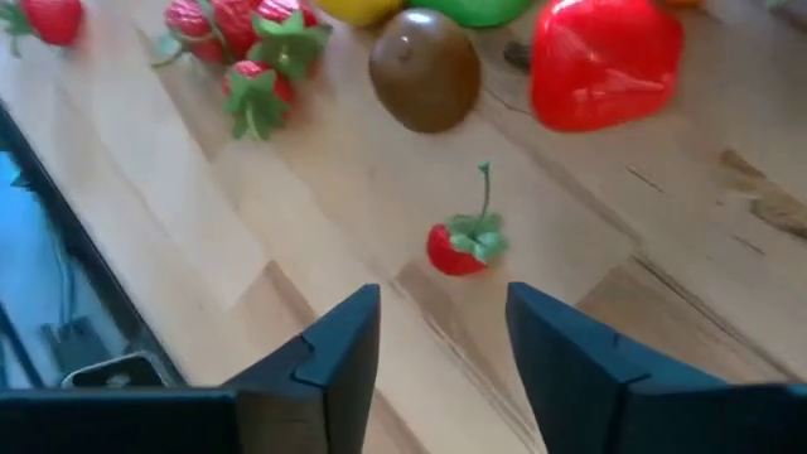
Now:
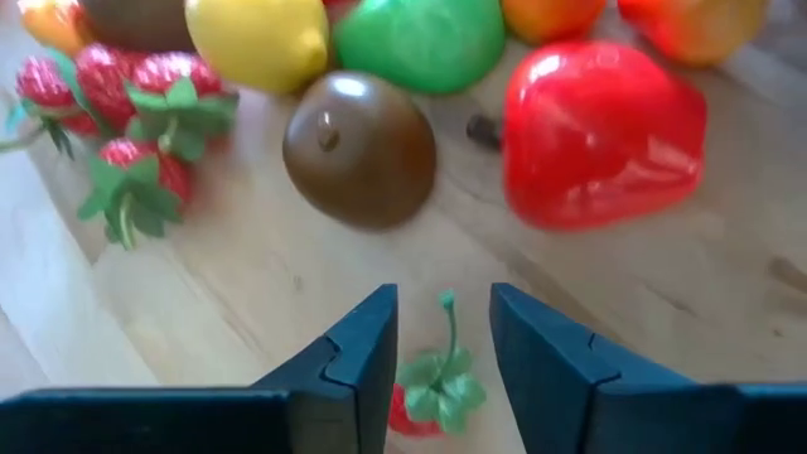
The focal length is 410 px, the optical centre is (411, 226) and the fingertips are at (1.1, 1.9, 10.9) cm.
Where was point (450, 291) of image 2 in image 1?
[486, 159]
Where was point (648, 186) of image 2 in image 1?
[637, 95]
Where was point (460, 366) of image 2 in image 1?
[490, 225]
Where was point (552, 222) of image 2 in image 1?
[565, 124]
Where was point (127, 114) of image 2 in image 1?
[249, 41]
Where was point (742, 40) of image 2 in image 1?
out of view
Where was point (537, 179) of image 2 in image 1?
[555, 90]
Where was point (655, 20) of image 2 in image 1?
out of view
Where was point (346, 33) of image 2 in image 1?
out of view
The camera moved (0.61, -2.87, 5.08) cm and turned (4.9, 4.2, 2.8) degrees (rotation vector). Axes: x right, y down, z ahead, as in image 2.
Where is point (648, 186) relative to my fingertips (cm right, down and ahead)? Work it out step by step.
Match in image 1: (637, 95)
Lens distortion: small
Without the rotation = (637, 95) rotated by (-4.9, -4.2, -2.8) degrees = (589, 127)
Shift in x = 589 − 648 = -59 px
Pixels from centre = 589 − 411 = 178 px
Depth = (focal length × move right − pixels from centre × move ahead) / shift = (410 × 0.61 − 178 × 5.08) / (-59) = (250.1 − 904.24) / (-59) = -654.14 / (-59) = 11.1 cm
Right of the camera = (x − centre x) × depth / focal length = (648 − 411) × 11.1 / 410 = 6.4 cm
Down from the camera = (y − centre y) × depth / focal length = (186 − 226) × 11.1 / 410 = -1.1 cm
Offset = (right, down, depth) − fingertips = (6.4, -1.1, 11.1) − (1.1, 1.9, 10.9) = (5.3, -3.0, 0.2) cm
Would closing now pinch that exact spot? no
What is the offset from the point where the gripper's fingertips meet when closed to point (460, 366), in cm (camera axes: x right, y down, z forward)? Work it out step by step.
Match in image 1: (490, 225)
Lens distortion: small
Without the rotation = (490, 225) rotated by (-4.9, -4.2, -2.8) degrees = (460, 257)
Shift in y = 257 − 366 = -109 px
Pixels from centre = 257 − 226 = 31 px
Depth = (focal length × move down − pixels from centre × move ahead) / shift = (410 × (-2.87) − 31 × 5.08) / (-109) = (-1176.7 − 157.48) / (-109) = -1334.18 / (-109) = 12.2 cm
Right of the camera = (x − centre x) × depth / focal length = (460 − 411) × 12.2 / 410 = 1.5 cm
Down from the camera = (y − centre y) × depth / focal length = (366 − 226) × 12.2 / 410 = 4.2 cm
Offset = (right, down, depth) − fingertips = (1.5, 4.2, 12.2) − (1.1, 1.9, 10.9) = (0.4, 2.3, 1.3) cm
Would closing now pinch that exact spot? no
